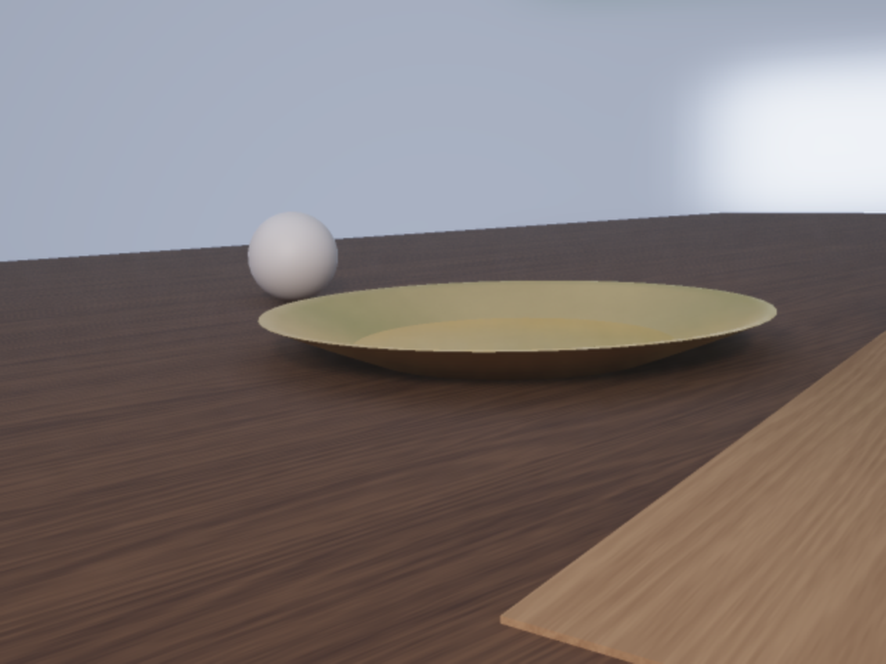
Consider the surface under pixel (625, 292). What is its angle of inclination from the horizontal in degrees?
24 degrees
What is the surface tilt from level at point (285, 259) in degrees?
89 degrees
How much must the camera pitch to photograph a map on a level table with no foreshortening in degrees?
81 degrees
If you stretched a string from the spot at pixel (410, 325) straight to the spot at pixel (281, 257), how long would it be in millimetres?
122 mm
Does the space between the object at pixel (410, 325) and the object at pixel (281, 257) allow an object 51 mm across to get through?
Yes
